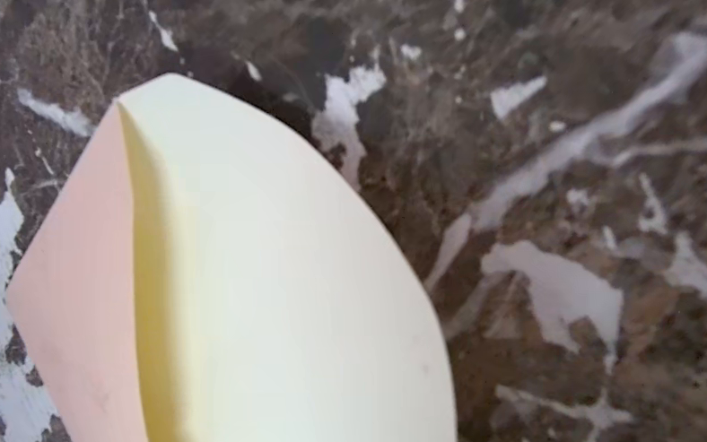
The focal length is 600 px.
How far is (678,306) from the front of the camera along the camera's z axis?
0.087 metres

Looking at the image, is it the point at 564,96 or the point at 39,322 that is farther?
the point at 39,322

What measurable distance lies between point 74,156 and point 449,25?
119 mm

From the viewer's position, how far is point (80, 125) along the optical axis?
0.175 m

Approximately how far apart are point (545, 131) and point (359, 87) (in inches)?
1.49

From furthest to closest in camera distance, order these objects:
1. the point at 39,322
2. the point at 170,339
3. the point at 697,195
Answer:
the point at 39,322 → the point at 170,339 → the point at 697,195

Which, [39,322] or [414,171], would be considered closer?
[414,171]

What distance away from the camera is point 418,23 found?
0.106 meters

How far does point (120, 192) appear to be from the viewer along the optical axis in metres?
0.155

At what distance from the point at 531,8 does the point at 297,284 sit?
0.069m

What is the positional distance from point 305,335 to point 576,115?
7.1 centimetres

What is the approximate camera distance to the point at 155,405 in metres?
0.166

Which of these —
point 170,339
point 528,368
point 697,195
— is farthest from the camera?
point 170,339

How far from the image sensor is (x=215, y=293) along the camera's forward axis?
0.146m

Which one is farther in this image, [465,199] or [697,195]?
[465,199]

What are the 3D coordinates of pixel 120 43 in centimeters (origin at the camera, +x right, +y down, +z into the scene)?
(-5.3, -3.9, 15.7)

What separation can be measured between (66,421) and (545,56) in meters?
0.182

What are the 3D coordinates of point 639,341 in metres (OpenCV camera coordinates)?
(0.047, 0.019, 0.092)

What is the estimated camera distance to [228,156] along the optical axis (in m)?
0.133

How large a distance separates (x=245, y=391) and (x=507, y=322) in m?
0.069

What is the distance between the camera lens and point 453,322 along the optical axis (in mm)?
114

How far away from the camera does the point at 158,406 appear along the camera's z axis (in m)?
0.166

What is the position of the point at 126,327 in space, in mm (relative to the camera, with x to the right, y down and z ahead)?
(-56, 26, 166)
